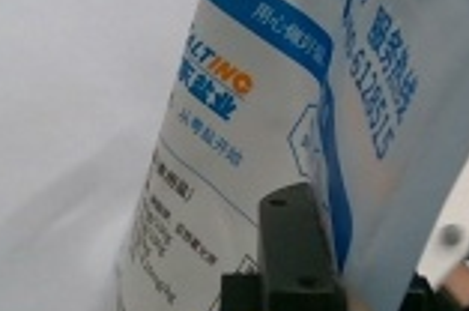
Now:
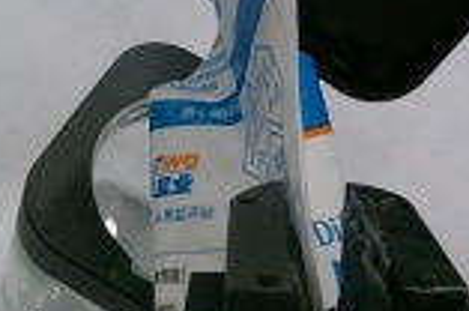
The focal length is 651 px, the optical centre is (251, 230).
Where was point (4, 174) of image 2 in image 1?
[118, 194]
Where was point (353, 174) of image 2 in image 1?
hidden
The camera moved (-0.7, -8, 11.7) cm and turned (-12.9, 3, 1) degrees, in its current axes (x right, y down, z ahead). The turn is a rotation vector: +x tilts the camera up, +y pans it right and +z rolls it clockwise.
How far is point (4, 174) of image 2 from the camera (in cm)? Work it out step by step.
Same point in image 1: (118, 194)
Lens distortion: small
With the camera's turn undone = (118, 194) rotated by (12.9, -3, -1) degrees = (74, 44)
Disparity in y = 44 - 174 = -130 px
Pixels from centre = 44 - 230 = -186 px
Depth = (focal length * move down - pixels from centre * move ahead) / disparity = (651 * (-8) - (-186) * 11.7) / (-130) = (-5208 - (-2176.2)) / (-130) = -3031.8 / (-130) = 23.3 cm
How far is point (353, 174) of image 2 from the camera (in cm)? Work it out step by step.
Same point in image 1: hidden, so can't triangulate
Estimated depth ~ 30.1 cm
